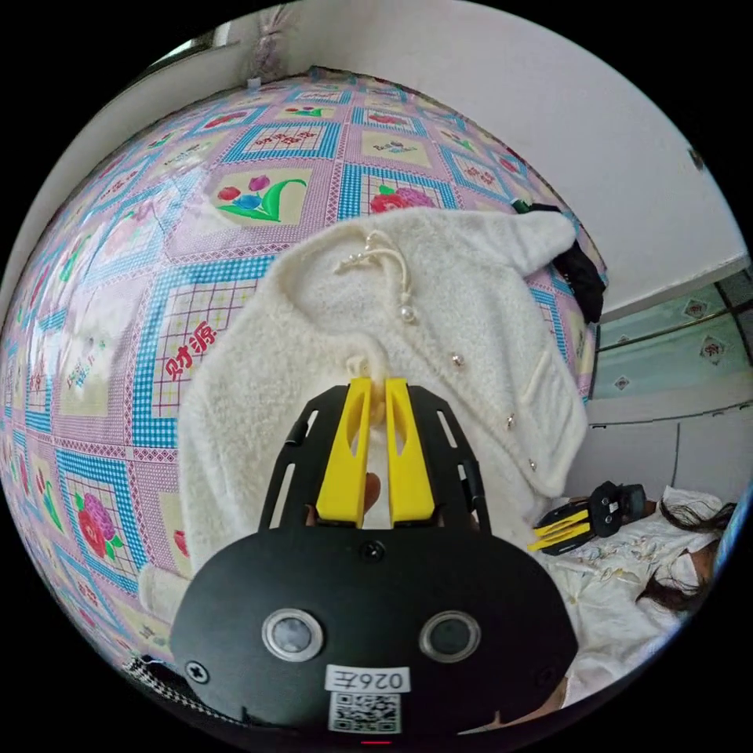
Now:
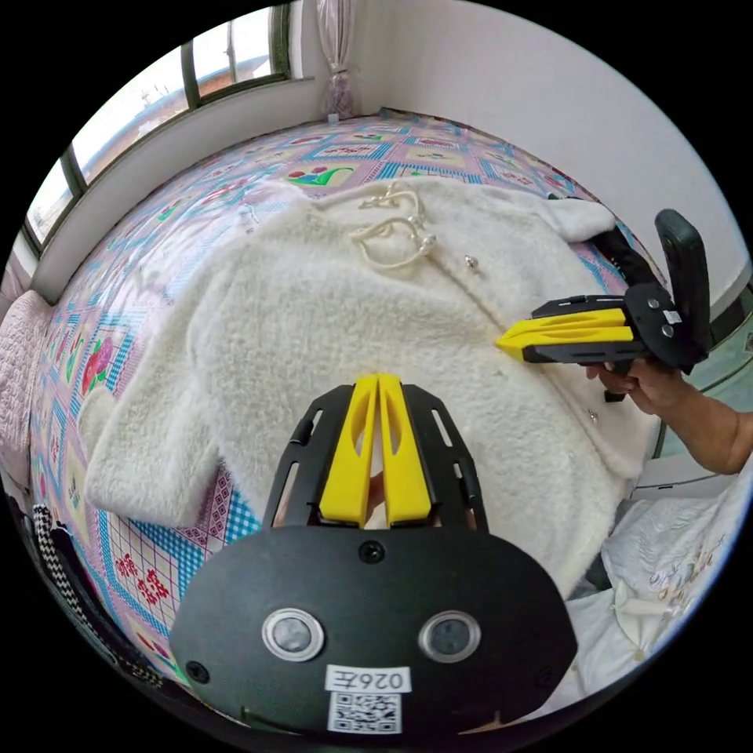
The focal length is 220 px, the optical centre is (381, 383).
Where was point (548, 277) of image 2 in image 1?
[514, 342]
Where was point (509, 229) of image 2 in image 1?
[485, 285]
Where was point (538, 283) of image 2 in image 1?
[506, 355]
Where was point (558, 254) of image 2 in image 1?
[524, 311]
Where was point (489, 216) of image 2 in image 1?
[468, 268]
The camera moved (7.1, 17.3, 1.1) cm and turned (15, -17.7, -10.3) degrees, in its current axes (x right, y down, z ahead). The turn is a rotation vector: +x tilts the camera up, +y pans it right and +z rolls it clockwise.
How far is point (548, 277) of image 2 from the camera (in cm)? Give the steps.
Match in image 1: (514, 342)
Lens distortion: too large to triangulate
Depth by eye ≈ 19.7 cm
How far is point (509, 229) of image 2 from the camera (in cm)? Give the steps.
Match in image 1: (485, 285)
Lens distortion: too large to triangulate
Depth by eye ≈ 22.4 cm
